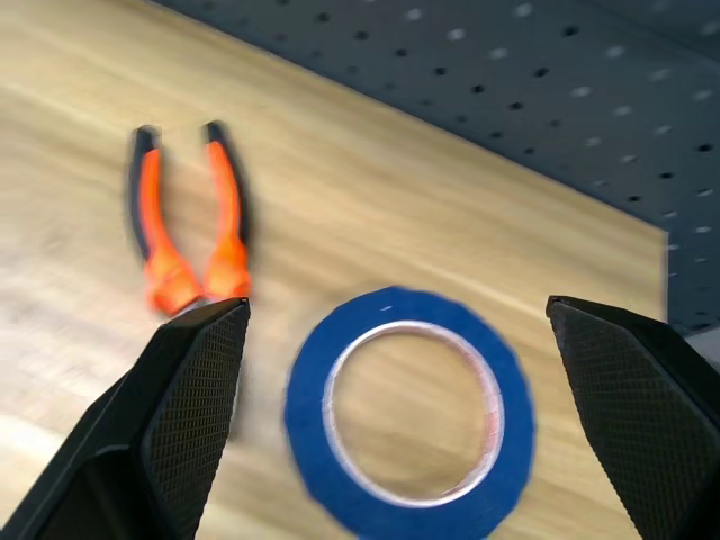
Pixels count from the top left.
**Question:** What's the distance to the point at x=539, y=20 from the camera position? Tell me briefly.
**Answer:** Estimated at 21.0 cm.

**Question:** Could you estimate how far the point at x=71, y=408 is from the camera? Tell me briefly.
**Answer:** Around 17.2 cm.

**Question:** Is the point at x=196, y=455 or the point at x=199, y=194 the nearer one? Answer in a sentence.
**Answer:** The point at x=196, y=455 is closest.

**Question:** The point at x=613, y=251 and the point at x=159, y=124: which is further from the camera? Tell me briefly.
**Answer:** Probably the point at x=613, y=251.

